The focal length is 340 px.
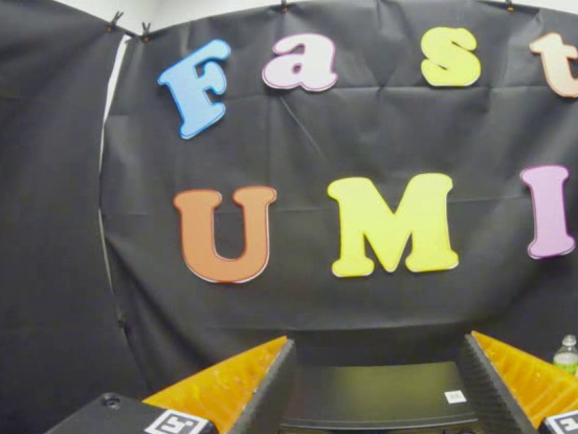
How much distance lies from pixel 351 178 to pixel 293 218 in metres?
0.200

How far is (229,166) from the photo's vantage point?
3.203ft

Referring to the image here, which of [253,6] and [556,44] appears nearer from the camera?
[556,44]

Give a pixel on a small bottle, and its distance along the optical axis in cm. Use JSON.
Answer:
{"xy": [565, 353], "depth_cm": 48.4}

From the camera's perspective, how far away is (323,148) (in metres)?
0.923

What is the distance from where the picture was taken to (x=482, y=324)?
30.62 inches

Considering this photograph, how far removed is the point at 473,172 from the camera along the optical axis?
825 millimetres

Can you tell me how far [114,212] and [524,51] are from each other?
4.874 ft

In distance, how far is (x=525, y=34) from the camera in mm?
783

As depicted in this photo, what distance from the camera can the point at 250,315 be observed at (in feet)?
3.000

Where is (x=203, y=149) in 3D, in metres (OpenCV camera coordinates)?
(-0.272, -0.231, 1.001)

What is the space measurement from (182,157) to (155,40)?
64.9cm

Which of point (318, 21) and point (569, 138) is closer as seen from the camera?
point (569, 138)

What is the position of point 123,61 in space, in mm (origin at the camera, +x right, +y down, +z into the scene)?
(-735, -690, 1105)

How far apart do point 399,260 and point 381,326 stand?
0.703 ft

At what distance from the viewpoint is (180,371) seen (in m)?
0.942

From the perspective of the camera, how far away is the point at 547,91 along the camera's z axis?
75.6 cm
